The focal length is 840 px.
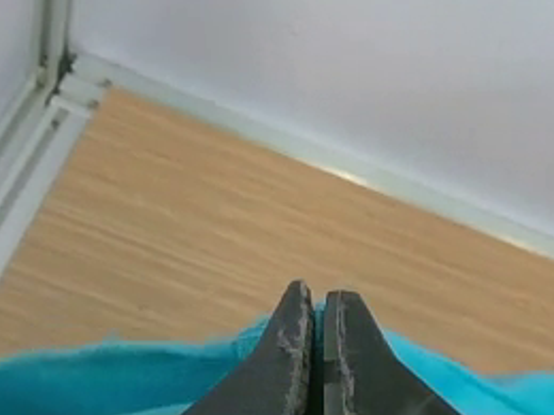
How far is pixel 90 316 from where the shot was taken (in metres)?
0.668

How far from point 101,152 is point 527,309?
420 millimetres

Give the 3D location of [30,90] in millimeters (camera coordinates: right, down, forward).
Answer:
(-230, -110, 806)

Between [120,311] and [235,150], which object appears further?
[235,150]

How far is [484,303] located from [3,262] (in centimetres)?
42.3

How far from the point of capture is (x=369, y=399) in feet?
0.297

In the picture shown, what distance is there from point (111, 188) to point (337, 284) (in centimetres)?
21.4

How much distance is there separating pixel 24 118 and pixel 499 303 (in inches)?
18.57

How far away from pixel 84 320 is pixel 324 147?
298 millimetres

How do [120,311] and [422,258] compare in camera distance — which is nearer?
[120,311]

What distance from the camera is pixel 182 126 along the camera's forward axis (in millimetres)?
795

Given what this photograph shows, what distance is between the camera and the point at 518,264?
0.808m

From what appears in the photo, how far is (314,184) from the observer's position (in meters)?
0.796

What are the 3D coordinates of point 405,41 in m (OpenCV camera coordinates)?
(0.111, -0.143, 0.712)

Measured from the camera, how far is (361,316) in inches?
4.89

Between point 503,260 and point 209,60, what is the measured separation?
0.342m

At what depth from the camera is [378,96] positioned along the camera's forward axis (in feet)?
2.527

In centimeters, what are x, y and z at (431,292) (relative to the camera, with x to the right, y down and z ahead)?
(14.2, 7.8, 76.2)

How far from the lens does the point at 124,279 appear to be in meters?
0.693

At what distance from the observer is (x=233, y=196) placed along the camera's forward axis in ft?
2.507
